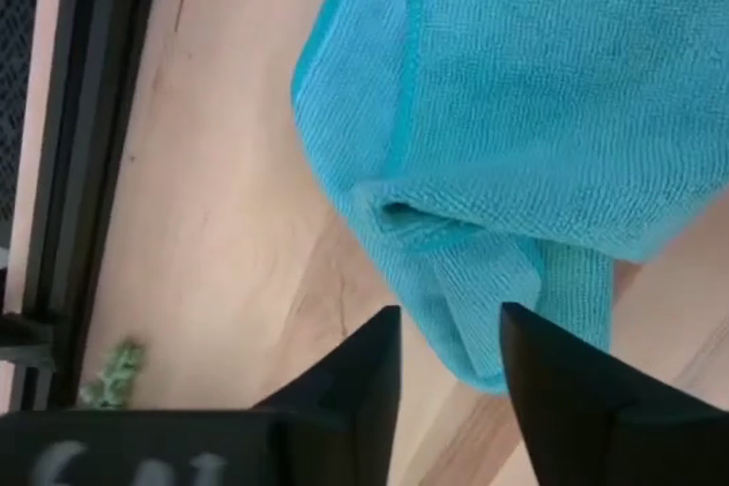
left/right shift for the blue towel @ 528,128 - Right: 3.3 cm
Vertical gripper aim correction toward the blue towel @ 528,128 (wrist cam) - Up
